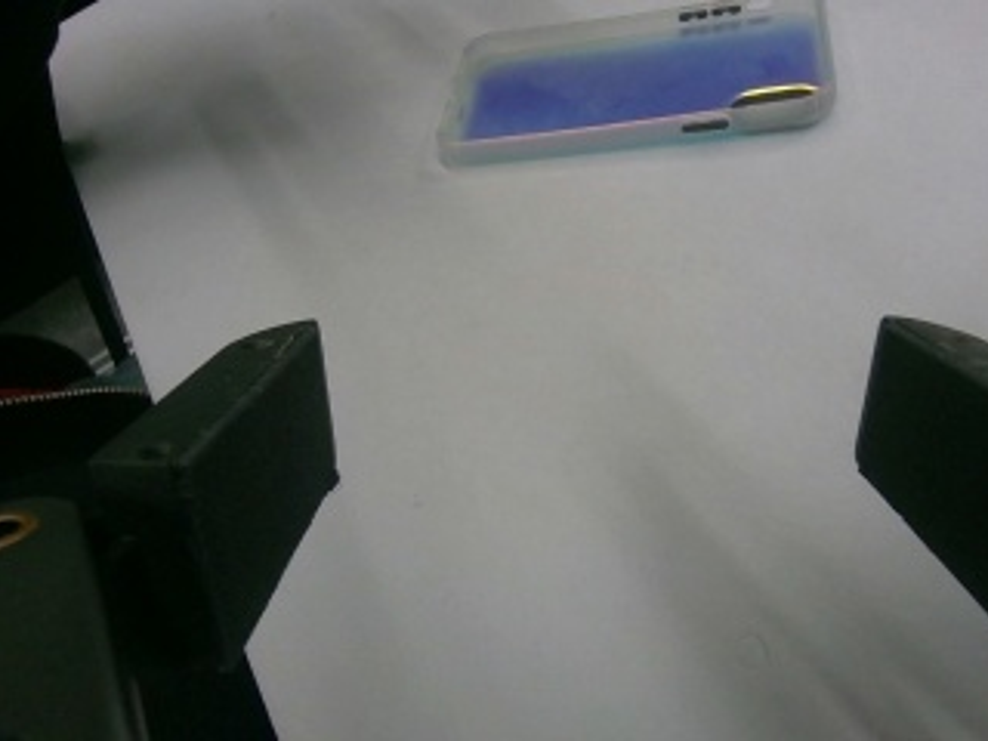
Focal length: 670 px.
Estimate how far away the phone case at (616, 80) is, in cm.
26.8
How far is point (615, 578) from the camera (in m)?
0.160
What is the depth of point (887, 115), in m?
0.223
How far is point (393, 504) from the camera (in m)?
0.186
